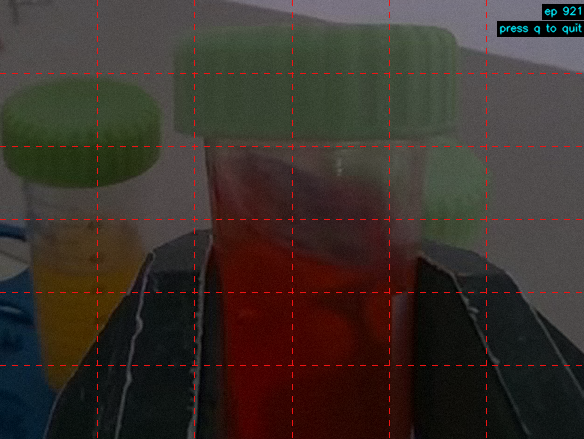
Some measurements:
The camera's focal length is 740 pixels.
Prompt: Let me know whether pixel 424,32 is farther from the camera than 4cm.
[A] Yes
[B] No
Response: A

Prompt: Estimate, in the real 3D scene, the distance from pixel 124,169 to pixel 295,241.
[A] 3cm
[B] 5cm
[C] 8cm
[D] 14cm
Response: C

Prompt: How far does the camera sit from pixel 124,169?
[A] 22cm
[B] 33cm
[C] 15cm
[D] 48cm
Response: C

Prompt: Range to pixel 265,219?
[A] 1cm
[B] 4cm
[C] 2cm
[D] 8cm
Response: D

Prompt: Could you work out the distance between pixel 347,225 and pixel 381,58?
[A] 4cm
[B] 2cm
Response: B

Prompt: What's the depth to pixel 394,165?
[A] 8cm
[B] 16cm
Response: A

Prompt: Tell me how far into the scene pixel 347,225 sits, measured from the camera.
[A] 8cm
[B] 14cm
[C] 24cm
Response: A

